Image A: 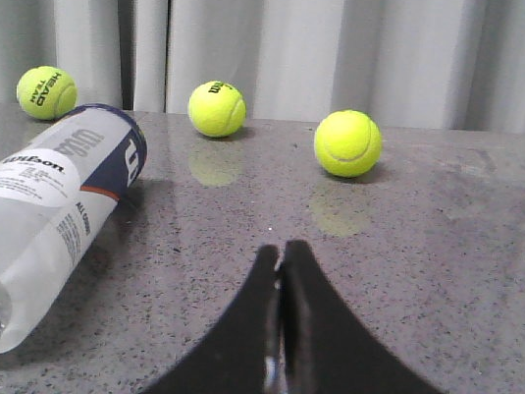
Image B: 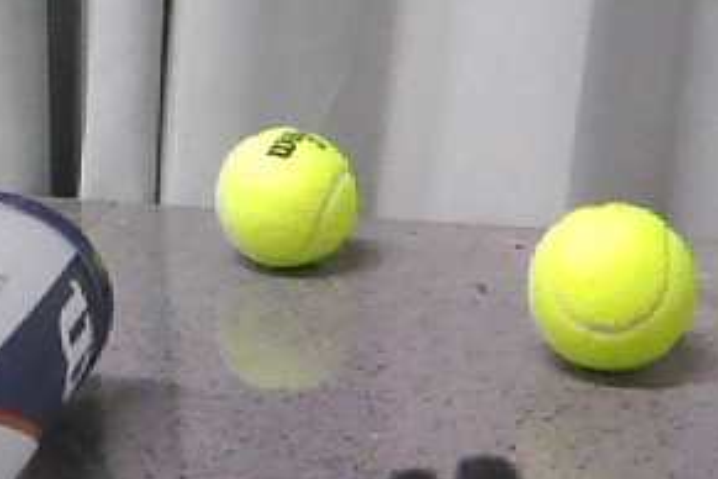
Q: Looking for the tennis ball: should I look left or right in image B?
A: right
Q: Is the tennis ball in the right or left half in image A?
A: right
